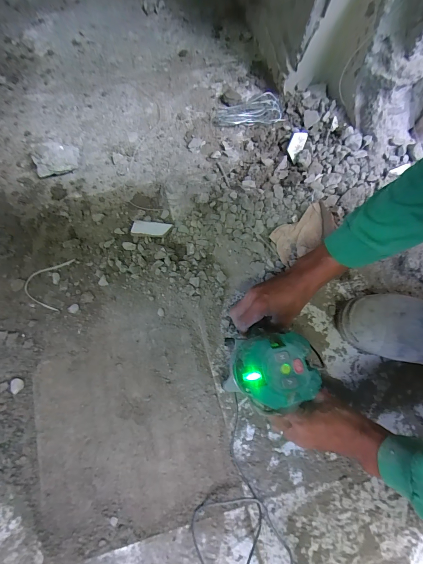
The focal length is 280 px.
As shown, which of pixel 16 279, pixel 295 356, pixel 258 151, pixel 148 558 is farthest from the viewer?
pixel 258 151

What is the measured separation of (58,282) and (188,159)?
1.235 feet

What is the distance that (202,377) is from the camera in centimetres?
48.4

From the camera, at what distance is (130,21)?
0.801 meters

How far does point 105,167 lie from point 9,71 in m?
0.453

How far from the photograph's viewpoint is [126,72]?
72.7 cm

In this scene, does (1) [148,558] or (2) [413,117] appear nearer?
(1) [148,558]

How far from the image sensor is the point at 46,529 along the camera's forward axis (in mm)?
420

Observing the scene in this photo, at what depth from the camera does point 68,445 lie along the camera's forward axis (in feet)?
1.492

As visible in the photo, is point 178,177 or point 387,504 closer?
point 387,504

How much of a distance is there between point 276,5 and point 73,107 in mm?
521

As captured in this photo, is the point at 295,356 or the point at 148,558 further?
the point at 148,558

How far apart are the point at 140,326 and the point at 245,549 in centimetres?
37.7

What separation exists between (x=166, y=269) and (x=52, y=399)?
0.295 m

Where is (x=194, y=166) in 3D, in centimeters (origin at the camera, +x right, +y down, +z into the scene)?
(-3.8, -25.5, 61.2)

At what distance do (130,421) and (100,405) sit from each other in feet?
0.194

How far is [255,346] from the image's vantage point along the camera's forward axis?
311 millimetres

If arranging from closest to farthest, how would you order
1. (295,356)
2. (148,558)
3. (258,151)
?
1. (295,356)
2. (148,558)
3. (258,151)

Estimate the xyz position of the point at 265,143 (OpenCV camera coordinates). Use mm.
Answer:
(122, -313, 624)

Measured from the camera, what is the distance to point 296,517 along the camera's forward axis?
42.3cm

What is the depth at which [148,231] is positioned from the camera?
548mm

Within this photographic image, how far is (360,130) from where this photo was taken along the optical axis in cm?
58.5

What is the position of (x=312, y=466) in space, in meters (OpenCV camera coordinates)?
(0.163, 0.296, 0.443)
